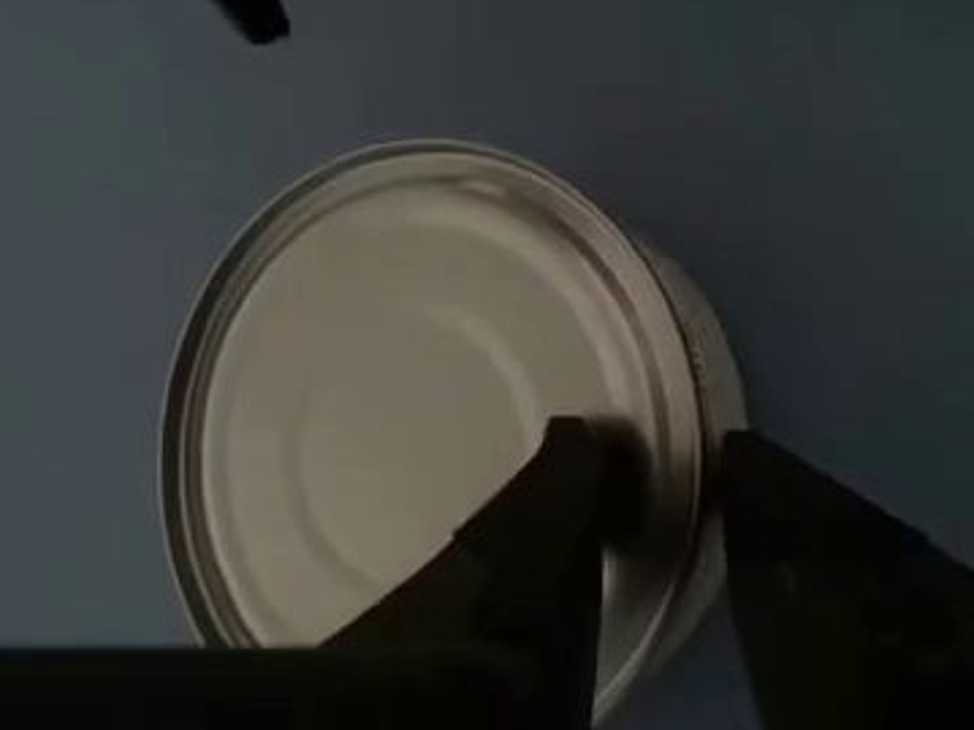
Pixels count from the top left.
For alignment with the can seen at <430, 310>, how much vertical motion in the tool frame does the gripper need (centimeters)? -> I'd say 1.8 cm up.
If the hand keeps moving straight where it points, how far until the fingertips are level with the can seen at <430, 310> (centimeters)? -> Still 1.0 cm.
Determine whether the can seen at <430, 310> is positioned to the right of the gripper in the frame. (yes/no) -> No.
